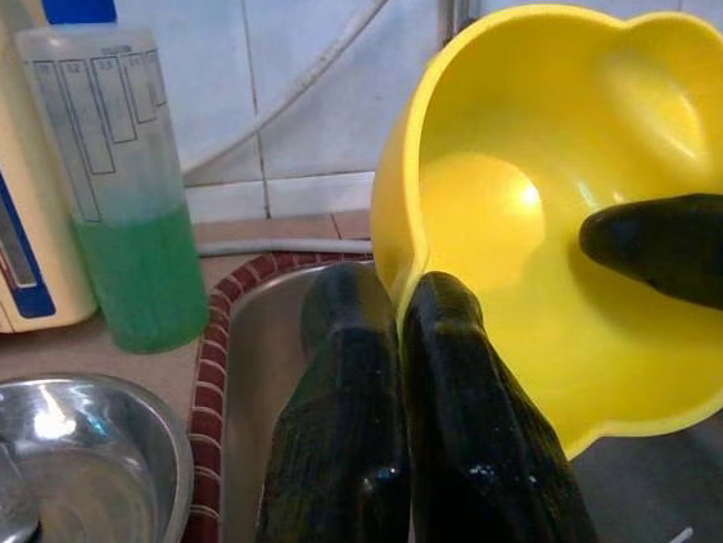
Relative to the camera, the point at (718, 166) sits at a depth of 0.159 metres.
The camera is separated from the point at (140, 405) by 0.222 metres.
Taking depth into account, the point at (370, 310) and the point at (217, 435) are 0.199 metres apart.
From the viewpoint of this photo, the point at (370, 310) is 0.083 metres away.
